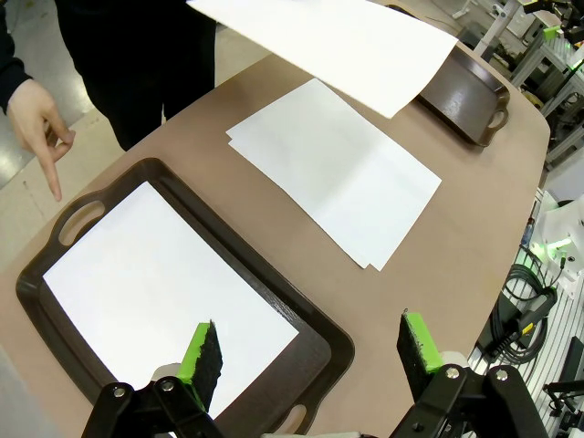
Using the paper at (137, 285) as the anchor, say whether the tray at (305, 371) is right or left of it in the image.
A: left
B: right
B
To reach the tray at (305, 371) in this image, which way should the paper at (137, 285) go vertically?
A: up
B: down
B
